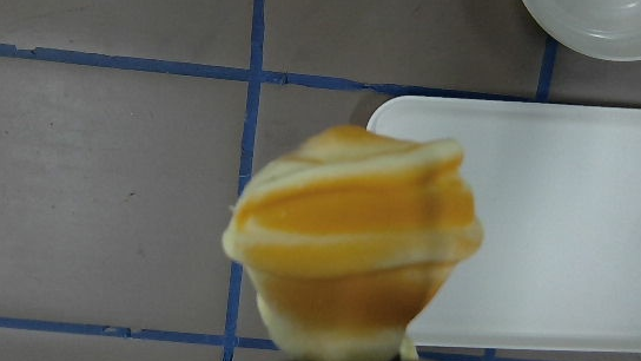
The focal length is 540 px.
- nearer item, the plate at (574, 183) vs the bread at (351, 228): The bread.
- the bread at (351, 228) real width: 5.4 centimetres.
